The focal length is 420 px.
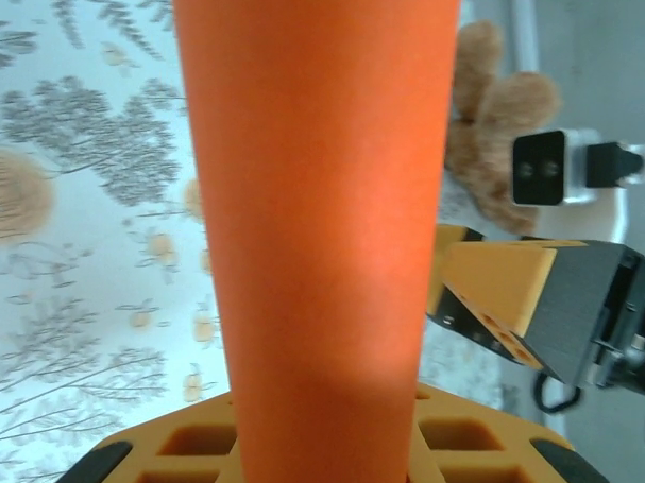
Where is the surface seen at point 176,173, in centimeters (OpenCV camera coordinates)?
(-8.6, -4.0, 24.6)

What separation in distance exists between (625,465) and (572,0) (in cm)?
70.5

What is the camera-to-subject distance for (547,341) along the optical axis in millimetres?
154

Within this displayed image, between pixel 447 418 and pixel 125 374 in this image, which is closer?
pixel 447 418

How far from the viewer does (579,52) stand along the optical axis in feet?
1.983

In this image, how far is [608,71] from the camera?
0.587 meters

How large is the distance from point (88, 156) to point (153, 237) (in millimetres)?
53

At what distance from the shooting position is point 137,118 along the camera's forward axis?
228mm

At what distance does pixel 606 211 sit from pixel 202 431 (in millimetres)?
223

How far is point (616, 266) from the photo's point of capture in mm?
159

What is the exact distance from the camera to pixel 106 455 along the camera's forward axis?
0.199 ft

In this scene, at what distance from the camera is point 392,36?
35 mm

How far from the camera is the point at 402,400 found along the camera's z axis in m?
0.049

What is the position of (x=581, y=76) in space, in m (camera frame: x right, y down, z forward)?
(0.379, -0.241, 0.606)

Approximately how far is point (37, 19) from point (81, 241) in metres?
0.105

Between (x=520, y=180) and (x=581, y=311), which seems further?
(x=520, y=180)

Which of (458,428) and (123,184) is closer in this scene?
(458,428)
